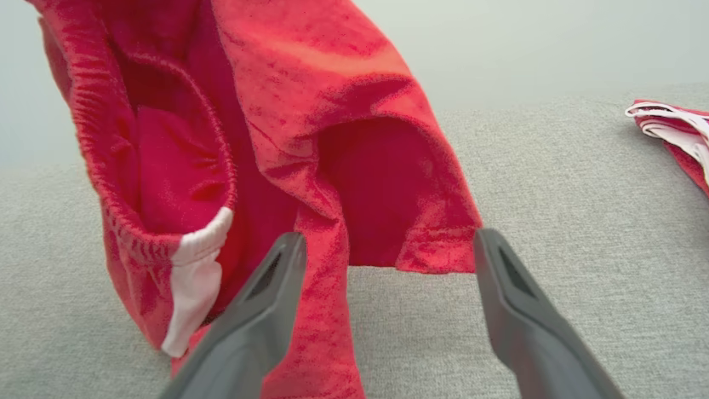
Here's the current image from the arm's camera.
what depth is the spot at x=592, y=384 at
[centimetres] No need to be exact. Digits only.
6
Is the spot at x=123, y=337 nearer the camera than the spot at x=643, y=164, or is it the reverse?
spot at x=123, y=337
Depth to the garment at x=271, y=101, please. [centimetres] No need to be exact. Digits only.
13
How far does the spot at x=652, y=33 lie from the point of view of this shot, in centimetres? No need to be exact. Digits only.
62
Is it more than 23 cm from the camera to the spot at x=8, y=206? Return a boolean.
true
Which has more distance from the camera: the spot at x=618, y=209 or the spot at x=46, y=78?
spot at x=46, y=78
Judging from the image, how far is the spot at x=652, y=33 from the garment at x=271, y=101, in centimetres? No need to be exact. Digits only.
73
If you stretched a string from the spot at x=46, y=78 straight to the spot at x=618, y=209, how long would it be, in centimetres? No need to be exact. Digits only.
96
